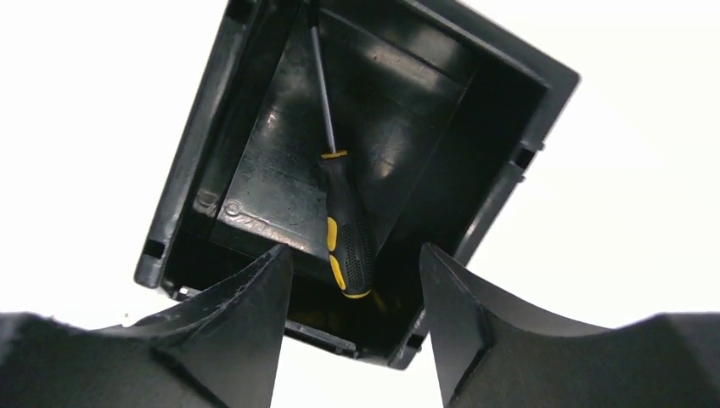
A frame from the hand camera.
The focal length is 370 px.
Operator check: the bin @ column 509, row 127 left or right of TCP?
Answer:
right
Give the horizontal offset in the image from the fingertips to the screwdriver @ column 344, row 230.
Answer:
left: 0.8 cm
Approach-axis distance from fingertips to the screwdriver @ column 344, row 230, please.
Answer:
roughly 3.5 cm
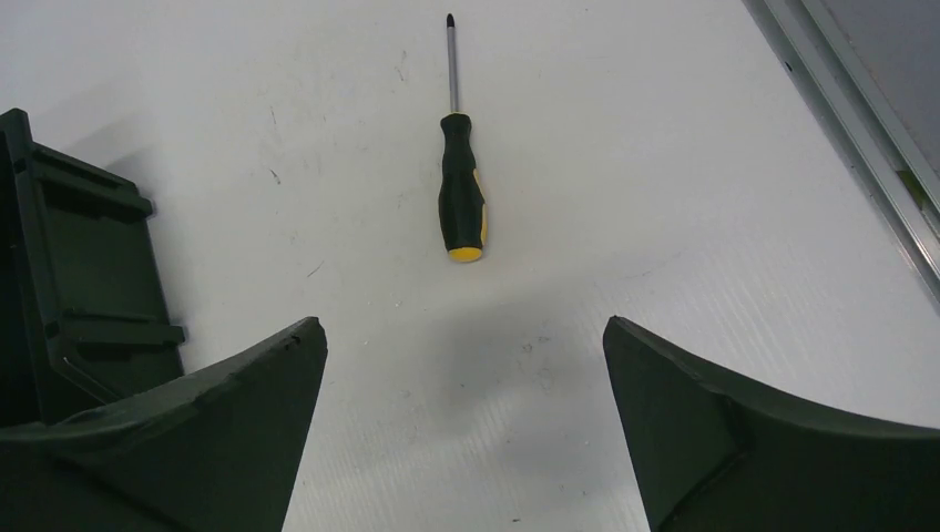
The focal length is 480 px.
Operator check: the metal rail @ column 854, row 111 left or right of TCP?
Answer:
right
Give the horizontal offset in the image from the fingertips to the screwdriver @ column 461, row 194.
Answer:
left: 0.4 cm
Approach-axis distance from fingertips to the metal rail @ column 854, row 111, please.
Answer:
roughly 13.9 cm
